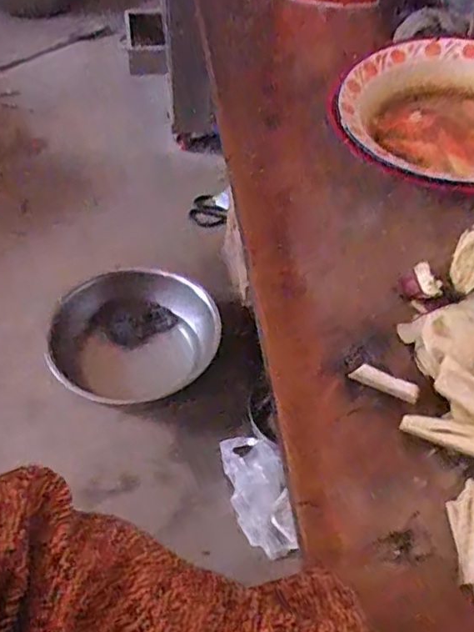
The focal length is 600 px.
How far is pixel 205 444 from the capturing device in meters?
1.072

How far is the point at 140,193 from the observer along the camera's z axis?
1582 millimetres

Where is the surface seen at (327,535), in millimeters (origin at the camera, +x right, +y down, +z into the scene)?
(58, 141, 373)

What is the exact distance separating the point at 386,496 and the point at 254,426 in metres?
0.648

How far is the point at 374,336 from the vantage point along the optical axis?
46.1cm

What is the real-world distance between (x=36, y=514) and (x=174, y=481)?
0.792 m

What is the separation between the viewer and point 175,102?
146.6 cm

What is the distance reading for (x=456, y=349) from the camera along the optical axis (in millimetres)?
429

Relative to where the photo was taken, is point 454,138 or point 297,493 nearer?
point 297,493

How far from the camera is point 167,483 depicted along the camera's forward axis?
105.5cm

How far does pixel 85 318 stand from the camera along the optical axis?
1160 millimetres

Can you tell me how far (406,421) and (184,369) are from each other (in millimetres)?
785

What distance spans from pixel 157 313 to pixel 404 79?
67.9 cm

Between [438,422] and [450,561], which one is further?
[438,422]

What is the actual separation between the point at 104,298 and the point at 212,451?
14.52 inches

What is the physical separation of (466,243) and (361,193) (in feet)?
0.379

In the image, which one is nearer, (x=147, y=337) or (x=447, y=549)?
(x=447, y=549)

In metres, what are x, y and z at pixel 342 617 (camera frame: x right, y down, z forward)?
(0.053, 0.150, 0.288)

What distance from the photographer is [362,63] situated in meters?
0.616

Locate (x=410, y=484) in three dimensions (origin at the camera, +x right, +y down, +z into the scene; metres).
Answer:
(0.113, 0.111, 0.387)

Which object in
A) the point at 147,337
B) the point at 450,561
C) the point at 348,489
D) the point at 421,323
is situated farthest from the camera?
the point at 147,337

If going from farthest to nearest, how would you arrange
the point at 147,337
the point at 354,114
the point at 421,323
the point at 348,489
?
1. the point at 147,337
2. the point at 354,114
3. the point at 421,323
4. the point at 348,489

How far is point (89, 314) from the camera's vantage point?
3.823 feet
